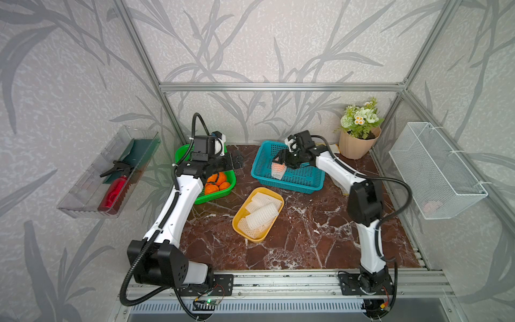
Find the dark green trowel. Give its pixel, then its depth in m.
(143, 151), 0.699 m
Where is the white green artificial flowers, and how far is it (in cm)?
(361, 121), 88.4 cm
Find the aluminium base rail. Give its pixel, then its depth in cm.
(316, 295), 73.7 cm
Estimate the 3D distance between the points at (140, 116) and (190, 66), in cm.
31.7
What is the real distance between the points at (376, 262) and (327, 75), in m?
0.799
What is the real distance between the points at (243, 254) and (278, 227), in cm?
18.5
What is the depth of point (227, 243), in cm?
85.1
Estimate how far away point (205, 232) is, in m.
0.883
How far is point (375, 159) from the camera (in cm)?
118.7
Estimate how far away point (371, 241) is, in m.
0.605
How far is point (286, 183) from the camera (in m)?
0.921
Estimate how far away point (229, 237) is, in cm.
87.2
